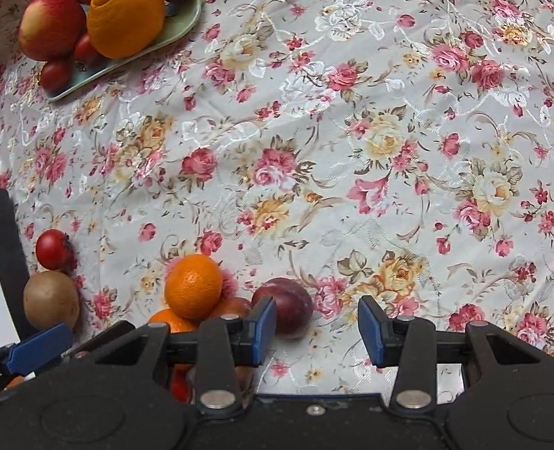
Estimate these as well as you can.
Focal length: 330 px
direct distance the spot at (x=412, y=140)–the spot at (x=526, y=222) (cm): 9.8
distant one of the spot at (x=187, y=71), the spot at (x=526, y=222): spot at (x=187, y=71)
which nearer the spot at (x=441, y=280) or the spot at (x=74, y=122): spot at (x=441, y=280)
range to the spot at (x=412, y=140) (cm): 19.7
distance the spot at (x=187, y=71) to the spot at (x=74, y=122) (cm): 12.2
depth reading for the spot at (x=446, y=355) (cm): 8.1
